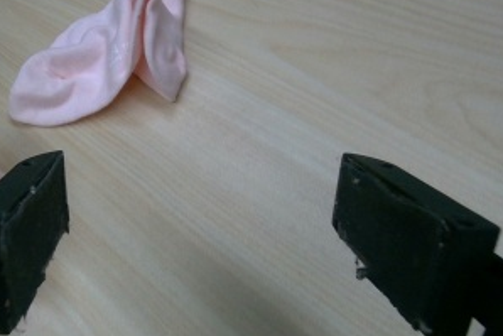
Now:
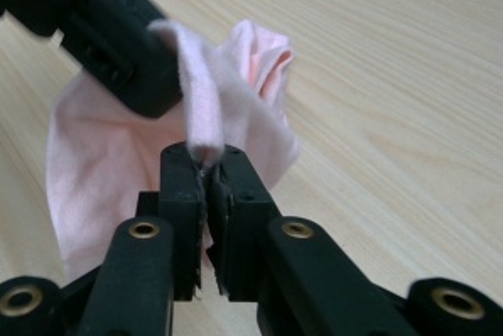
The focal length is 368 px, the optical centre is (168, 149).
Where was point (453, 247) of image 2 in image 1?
[355, 136]
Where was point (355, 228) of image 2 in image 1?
[257, 144]
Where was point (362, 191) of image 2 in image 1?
[264, 105]
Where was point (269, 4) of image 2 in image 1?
out of view
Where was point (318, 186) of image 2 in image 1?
[220, 112]
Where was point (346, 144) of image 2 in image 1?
[249, 62]
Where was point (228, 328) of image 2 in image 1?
[140, 267]
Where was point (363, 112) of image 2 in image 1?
[266, 23]
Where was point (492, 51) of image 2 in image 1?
out of view
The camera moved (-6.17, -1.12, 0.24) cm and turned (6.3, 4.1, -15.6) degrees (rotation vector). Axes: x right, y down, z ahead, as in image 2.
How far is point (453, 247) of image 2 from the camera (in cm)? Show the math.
Same point in image 1: (355, 136)
Lens distortion: small
Corrected for the turn = (355, 136) rotated by (-6.3, -4.1, 15.6) degrees = (316, 222)
Shift in x = 316 − 453 = -137 px
Pixels from centre = 316 − 168 = 148 px
Depth = (focal length × move right − pixels from centre × move ahead) / shift = (368 × (-6.17) − 148 × 0.24) / (-137) = (-2270.56 − 35.52) / (-137) = -2306.08 / (-137) = 16.8 cm
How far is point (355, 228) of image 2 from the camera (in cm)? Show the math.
Same point in image 1: (257, 144)
Lens distortion: small
Corrected for the turn = (257, 144) rotated by (-6.3, -4.1, 15.6) degrees = (223, 204)
Shift in x = 223 − 355 = -132 px
Pixels from centre = 223 − 168 = 55 px
Depth = (focal length × move right − pixels from centre × move ahead) / shift = (368 × (-6.17) − 55 × 0.24) / (-132) = (-2270.56 − 13.2) / (-132) = -2283.76 / (-132) = 17.3 cm
